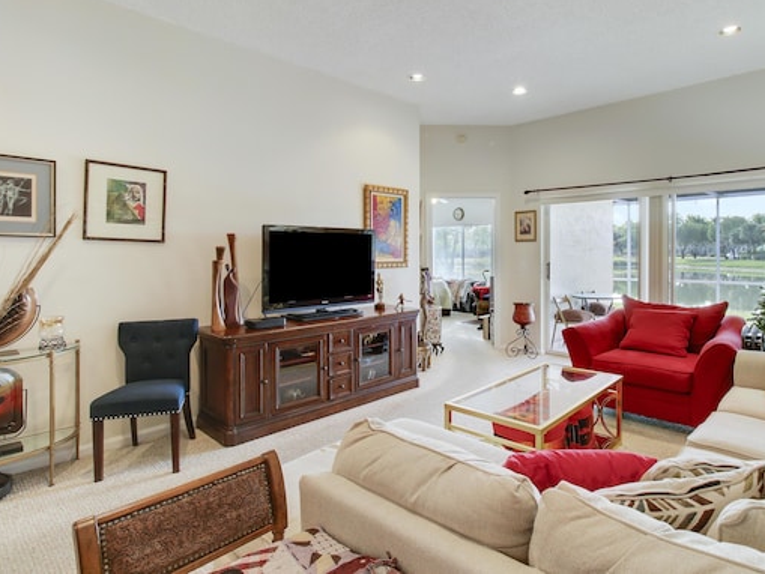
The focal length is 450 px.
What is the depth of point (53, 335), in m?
2.627
